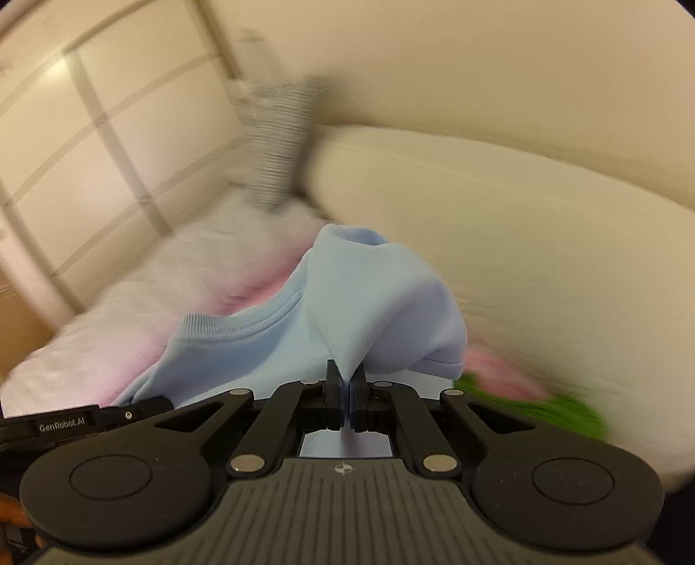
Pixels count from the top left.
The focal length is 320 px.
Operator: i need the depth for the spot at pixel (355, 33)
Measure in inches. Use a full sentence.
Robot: The spot at pixel (355, 33) sits 23.4in from the camera.
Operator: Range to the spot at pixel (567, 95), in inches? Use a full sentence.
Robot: The spot at pixel (567, 95) sits 12.5in from the camera.
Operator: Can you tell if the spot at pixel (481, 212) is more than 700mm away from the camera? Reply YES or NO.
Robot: NO.
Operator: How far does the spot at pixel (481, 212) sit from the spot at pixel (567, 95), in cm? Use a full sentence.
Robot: The vector from the spot at pixel (567, 95) to the spot at pixel (481, 212) has a length of 23.6cm.
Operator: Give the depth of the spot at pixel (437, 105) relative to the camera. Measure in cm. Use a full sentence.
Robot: The spot at pixel (437, 105) has a depth from the camera of 55.7cm.
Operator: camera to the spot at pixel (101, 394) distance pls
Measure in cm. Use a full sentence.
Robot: The estimated depth of the spot at pixel (101, 394) from the camera is 70.1cm.
